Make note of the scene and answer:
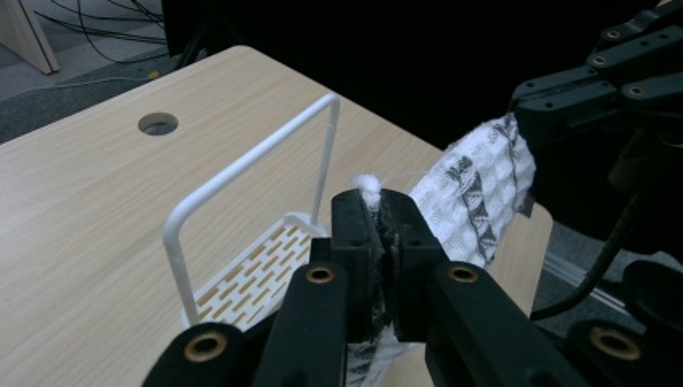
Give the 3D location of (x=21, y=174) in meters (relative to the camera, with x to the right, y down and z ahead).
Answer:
(-0.349, -0.021, 0.378)

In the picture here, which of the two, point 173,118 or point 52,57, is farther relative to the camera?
point 52,57

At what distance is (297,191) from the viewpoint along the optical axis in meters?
0.439

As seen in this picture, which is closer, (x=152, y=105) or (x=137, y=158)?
(x=137, y=158)

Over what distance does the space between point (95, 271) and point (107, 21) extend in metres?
1.912

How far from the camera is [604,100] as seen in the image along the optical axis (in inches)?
5.78

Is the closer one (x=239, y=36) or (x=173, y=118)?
(x=173, y=118)

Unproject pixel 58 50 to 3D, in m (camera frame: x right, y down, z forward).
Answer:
(-1.226, -0.619, 1.503)

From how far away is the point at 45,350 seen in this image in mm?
279

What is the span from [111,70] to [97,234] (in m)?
1.470

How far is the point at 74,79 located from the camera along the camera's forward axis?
1.405 metres

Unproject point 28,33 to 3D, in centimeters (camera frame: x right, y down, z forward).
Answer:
(-116.5, -59.7, 129.3)

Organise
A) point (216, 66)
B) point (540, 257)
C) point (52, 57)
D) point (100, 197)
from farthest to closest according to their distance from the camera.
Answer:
point (52, 57) → point (216, 66) → point (540, 257) → point (100, 197)

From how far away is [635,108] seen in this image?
143 millimetres

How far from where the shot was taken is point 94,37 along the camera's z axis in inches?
63.56

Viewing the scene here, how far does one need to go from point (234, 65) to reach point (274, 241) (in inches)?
14.31

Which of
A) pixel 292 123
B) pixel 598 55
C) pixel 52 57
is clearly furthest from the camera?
pixel 52 57

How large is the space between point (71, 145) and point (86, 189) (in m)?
0.077

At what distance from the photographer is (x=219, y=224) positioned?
385 millimetres

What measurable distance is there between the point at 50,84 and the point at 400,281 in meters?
1.786

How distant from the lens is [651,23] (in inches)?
6.44

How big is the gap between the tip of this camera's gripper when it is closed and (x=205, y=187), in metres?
0.095

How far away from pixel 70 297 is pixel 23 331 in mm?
36

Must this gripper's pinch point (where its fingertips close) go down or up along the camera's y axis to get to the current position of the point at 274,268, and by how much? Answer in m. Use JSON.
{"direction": "down", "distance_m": 0.068}

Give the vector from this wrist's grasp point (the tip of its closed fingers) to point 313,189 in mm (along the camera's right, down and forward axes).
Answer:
(-46, -13, 332)

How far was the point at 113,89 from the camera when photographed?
1.417 m

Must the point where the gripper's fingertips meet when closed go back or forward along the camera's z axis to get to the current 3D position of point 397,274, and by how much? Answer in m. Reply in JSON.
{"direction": "back", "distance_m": 0.035}
